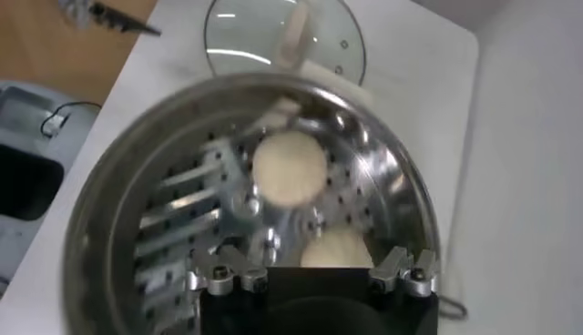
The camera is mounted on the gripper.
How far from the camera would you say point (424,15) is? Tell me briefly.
Approximately 59.4 centimetres.
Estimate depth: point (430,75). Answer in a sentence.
The depth is 56.9 centimetres.
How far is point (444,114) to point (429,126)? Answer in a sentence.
My estimate is 4.3 centimetres.
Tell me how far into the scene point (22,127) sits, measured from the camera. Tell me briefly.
Roughly 88.6 centimetres.
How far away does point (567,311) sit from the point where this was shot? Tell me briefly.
Estimated at 32.5 centimetres.
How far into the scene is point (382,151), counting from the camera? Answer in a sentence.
It's 28.3 centimetres away.
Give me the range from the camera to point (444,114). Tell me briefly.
Around 56.1 centimetres.
